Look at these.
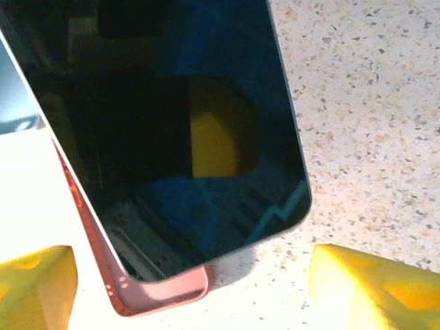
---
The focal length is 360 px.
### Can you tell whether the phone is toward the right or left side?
Left

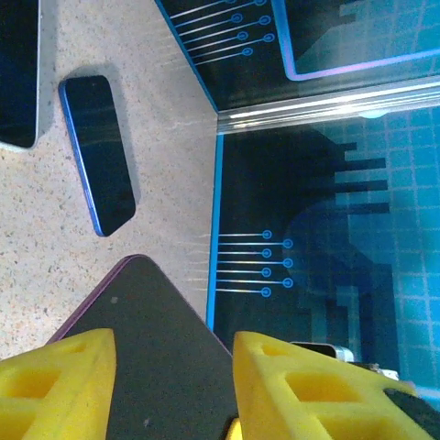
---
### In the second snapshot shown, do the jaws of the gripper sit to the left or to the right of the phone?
Right

